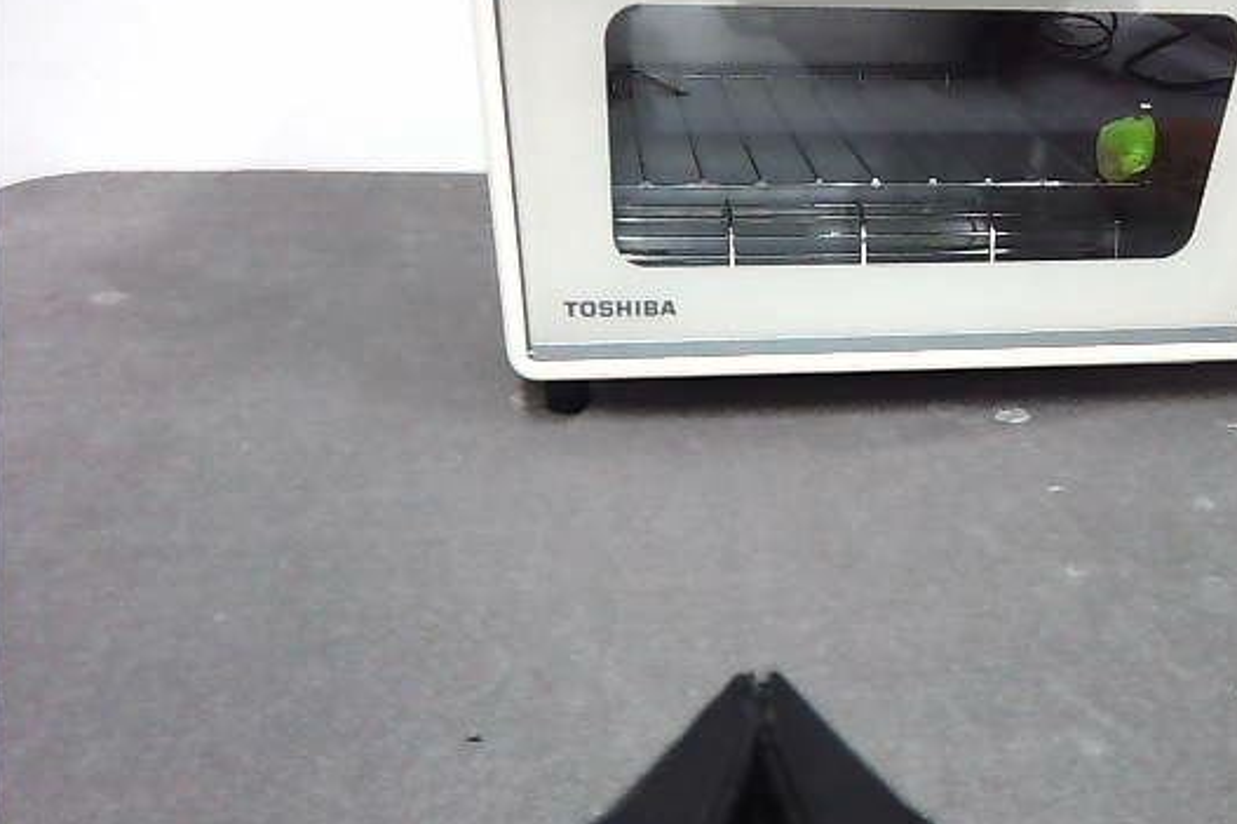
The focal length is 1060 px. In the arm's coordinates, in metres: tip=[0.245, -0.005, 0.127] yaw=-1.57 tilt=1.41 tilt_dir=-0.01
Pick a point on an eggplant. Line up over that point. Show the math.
Eggplant: at (1125, 149)
Where the gripper would land: below the image
Offset right in the image ≈ 0.137 m
Offset up in the image ≈ 0.316 m
Image right, in the arm's axes = (cos(yaw), sin(yaw)) = (cos(-1.57), sin(-1.57)) = (0.001, -1.000)
Image up, in the arm's axes = (-sin(yaw), cos(yaw)) = (1.000, 0.001)
Move = offset right × image right + offset up × image up = 0.137 × (0.001, -1.000) + 0.316 × (1.000, 0.001) = (0.316, -0.137) m
Target = tip + move = (0.245, -0.005) + (0.316, -0.137) = (0.561, -0.142) m
Distance to move = √(0.316² + (-0.137)²) = 0.344 m
Already lined up (within 0.02 m)? 0.344 ≥ 0.02, so no
